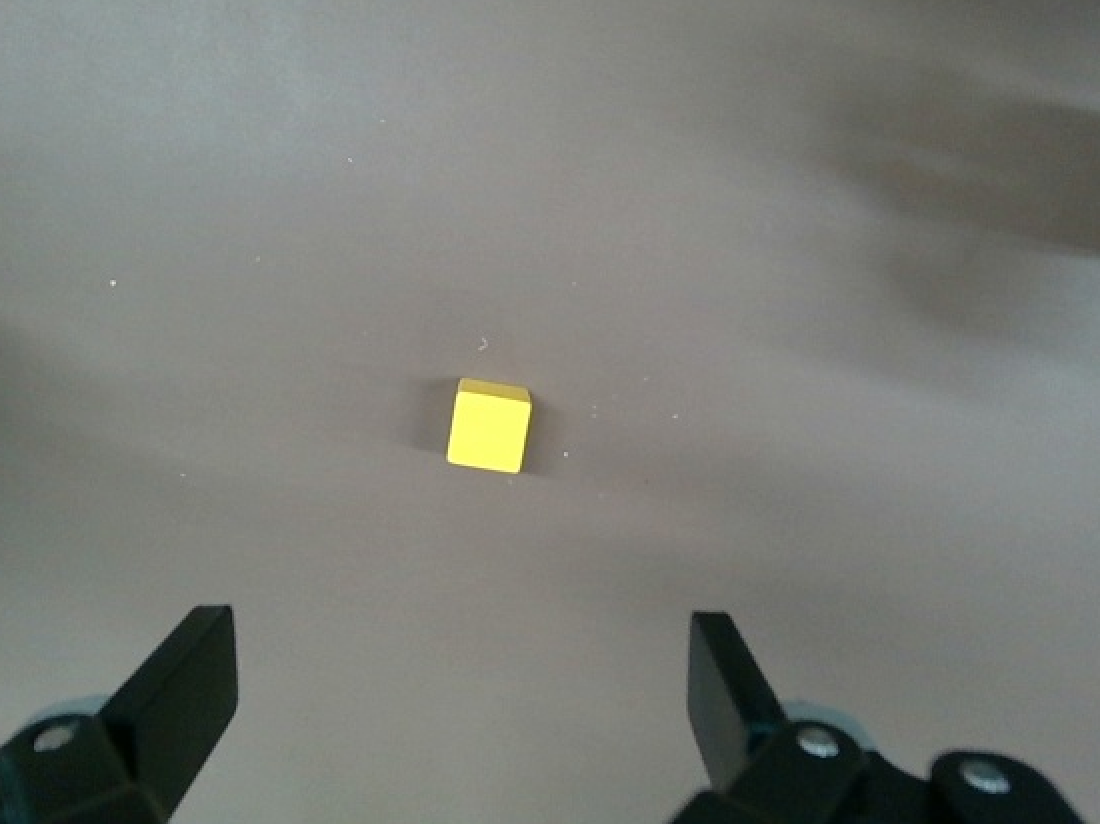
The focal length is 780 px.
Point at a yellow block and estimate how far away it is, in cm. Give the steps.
Position in the image: (491, 411)
Edges: (452, 419), (527, 432)
Span in pixels = sqrt((527 - 452)^2 + (432 - 419)^2) = 76 px
Actual span ≈ 5.0 cm
Distance = focal length * actual span / span in pixels = 780 * 5.0 / 76 = 51.3 cm
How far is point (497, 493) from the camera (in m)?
0.570
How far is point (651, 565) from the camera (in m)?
0.577
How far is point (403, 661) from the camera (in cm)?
58.9
